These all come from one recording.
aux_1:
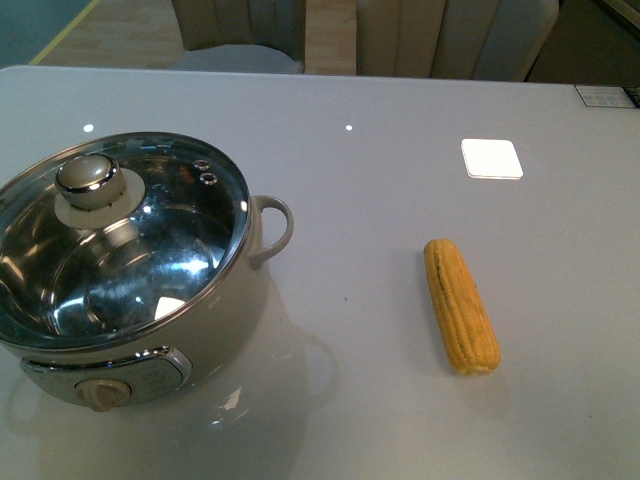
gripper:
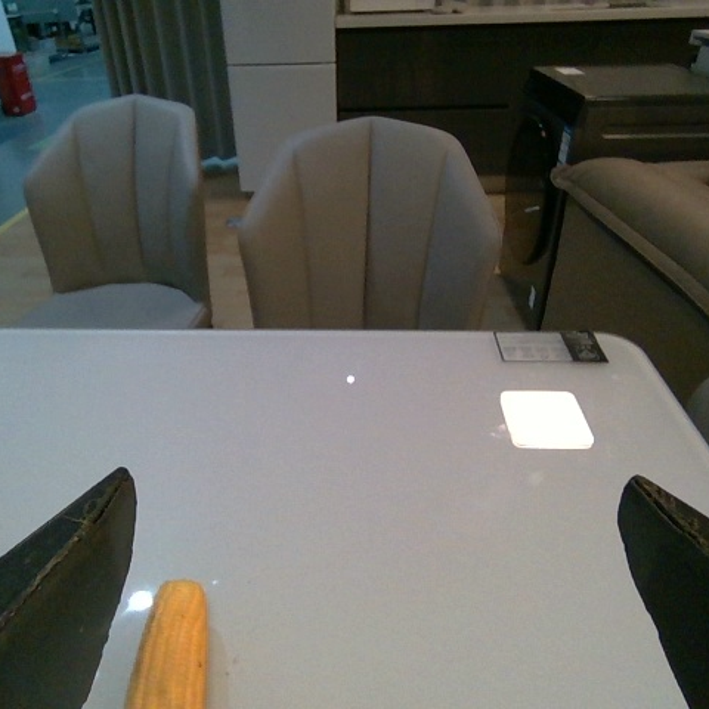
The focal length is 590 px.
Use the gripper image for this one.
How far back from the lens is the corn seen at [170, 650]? 378 millimetres.
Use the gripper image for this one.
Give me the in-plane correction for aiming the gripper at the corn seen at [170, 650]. Left 110 millimetres, then down 281 millimetres.
